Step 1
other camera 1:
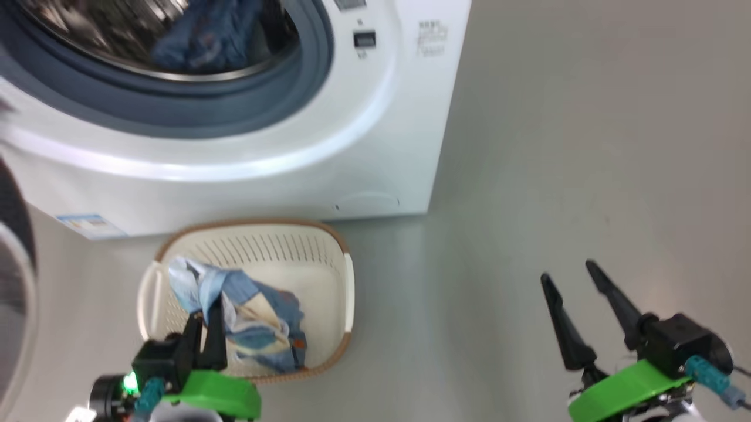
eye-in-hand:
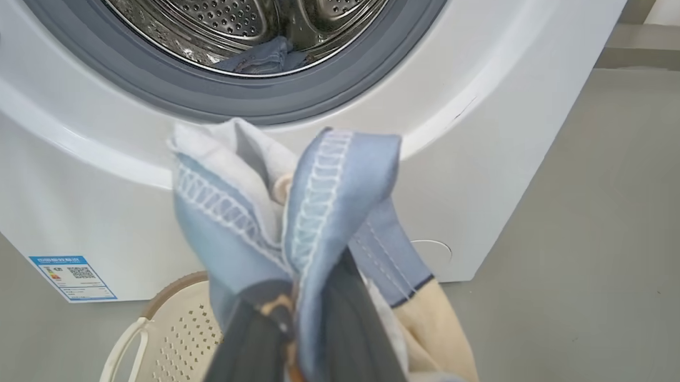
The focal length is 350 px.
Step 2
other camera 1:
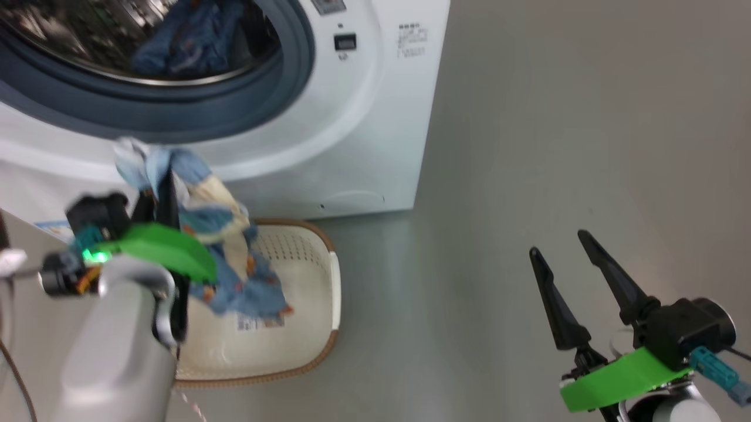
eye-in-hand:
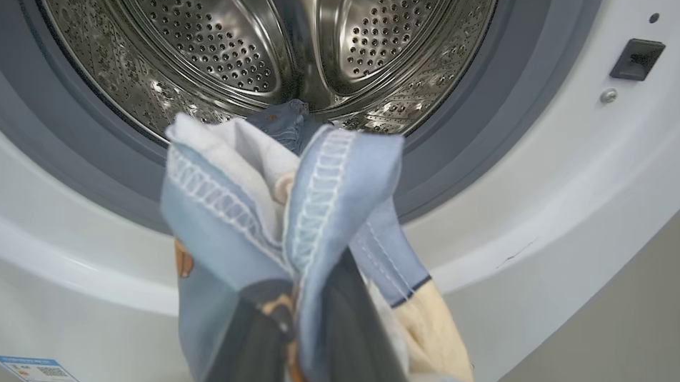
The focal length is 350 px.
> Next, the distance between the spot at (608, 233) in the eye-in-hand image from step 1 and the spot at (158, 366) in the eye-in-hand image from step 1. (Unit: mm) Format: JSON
{"result_mm": 697}
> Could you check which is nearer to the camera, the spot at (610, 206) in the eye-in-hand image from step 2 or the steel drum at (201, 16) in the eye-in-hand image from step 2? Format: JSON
{"result": "spot at (610, 206) in the eye-in-hand image from step 2"}
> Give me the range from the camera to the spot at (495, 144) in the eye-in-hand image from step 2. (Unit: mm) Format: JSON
{"result_mm": 208}
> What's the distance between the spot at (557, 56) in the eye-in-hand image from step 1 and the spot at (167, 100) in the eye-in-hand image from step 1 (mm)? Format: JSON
{"result_mm": 316}
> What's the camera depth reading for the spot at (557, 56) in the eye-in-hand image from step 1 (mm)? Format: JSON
{"result_mm": 271}
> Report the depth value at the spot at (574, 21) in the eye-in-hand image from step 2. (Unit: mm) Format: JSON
{"result_mm": 160}
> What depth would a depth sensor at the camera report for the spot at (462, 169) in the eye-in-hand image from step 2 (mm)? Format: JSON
{"result_mm": 220}
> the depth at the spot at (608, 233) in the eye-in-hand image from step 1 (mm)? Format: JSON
{"result_mm": 612}
